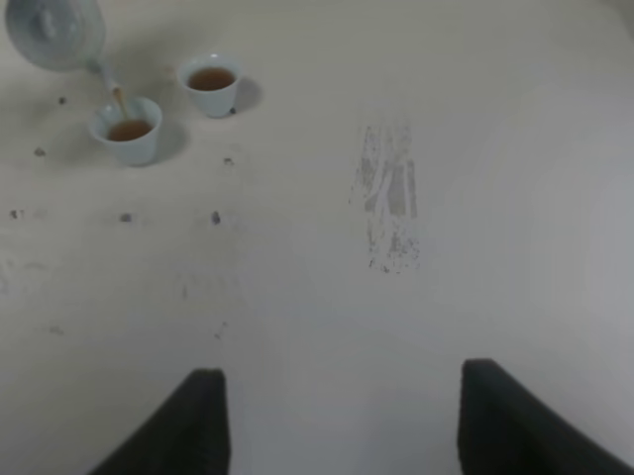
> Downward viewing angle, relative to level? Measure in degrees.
51 deg
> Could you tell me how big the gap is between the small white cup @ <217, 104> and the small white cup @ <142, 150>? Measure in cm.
3.4 cm
